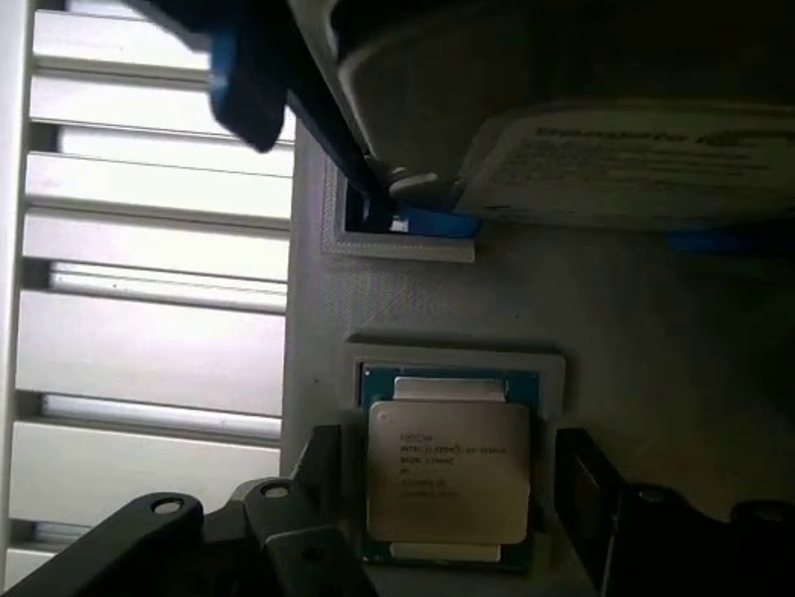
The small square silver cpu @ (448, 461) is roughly 4 cm across.
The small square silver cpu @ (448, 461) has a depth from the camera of 15 cm.
